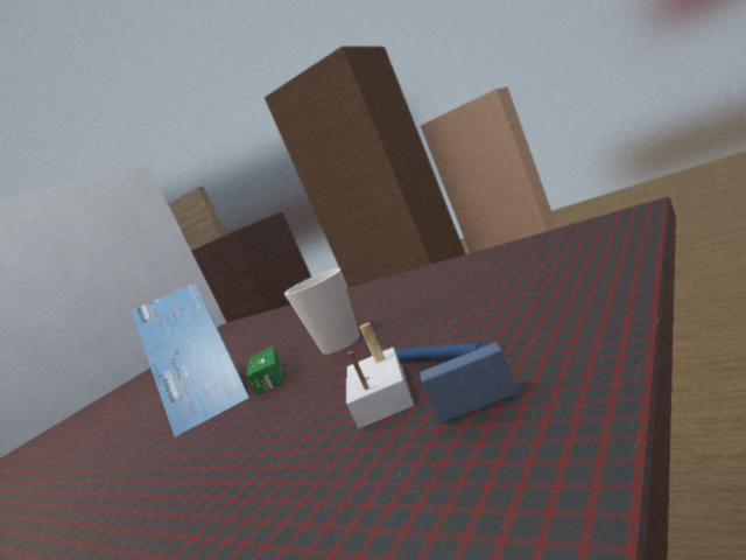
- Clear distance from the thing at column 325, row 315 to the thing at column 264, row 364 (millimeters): 45 millimetres
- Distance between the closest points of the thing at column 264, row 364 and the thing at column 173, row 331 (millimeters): 9 millimetres
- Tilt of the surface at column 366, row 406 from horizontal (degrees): 90 deg
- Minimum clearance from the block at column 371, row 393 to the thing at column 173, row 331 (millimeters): 156 millimetres
